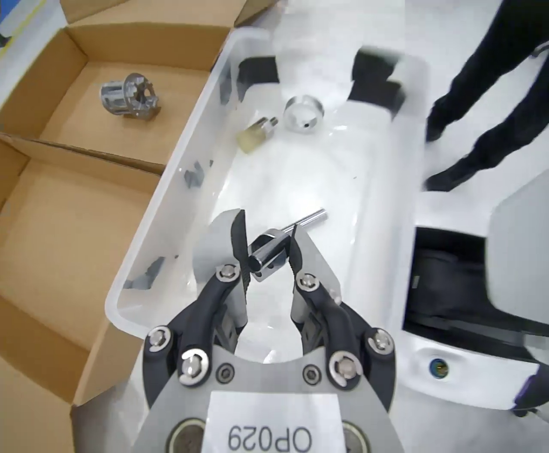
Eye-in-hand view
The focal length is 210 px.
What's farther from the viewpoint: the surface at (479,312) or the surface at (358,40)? The surface at (479,312)
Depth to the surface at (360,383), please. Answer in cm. Roughly 5.7 cm
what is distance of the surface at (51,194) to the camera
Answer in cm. Roughly 28.1 cm
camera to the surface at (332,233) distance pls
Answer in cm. Roughly 24.4 cm
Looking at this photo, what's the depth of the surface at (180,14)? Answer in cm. Roughly 26.5 cm
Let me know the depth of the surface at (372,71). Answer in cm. Roughly 19.8 cm
